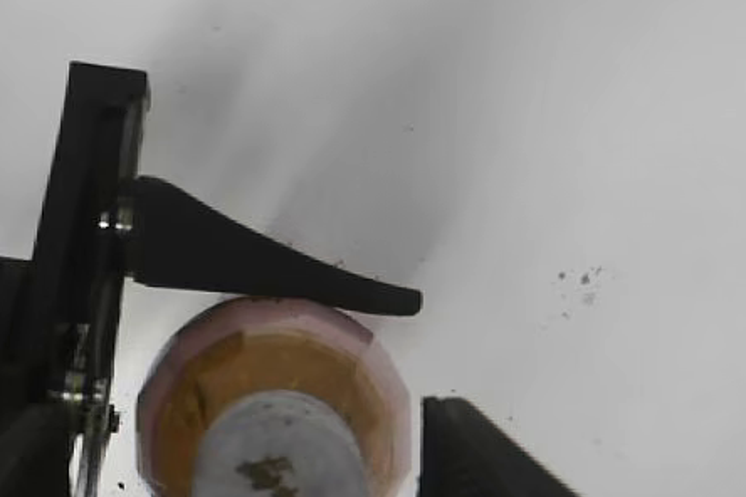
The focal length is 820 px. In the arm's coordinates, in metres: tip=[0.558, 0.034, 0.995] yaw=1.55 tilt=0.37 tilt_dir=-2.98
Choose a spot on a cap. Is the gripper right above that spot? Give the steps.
Cap: pixel (278, 492)
Spot straight below the gripper: (250, 454)
Gap right in the picture ≈ 0.004 m
Gap up in the picture ≈ -0.006 m
Picture right, in the arm's axes = (cos(yaw), sin(yaw)) = (cos(1.55), sin(1.55)) = (0.021, 1.000)
Picture up, in the arm's axes = (-sin(yaw), cos(yaw)) = (-1.000, 0.021)
Move = gap right × picture right + gap up × picture up = 0.004 × (0.021, 1.000) + (-0.006) × (-1.000, 0.021) = (0.006, 0.004) m
Goal = tip + move = (0.558, 0.034) + (0.006, 0.004) = (0.564, 0.038) m
Length of the move = √(0.006² + 0.004²) = 0.007 m
Lined up (within 0.02 m)? 0.007 < 0.02, so yes
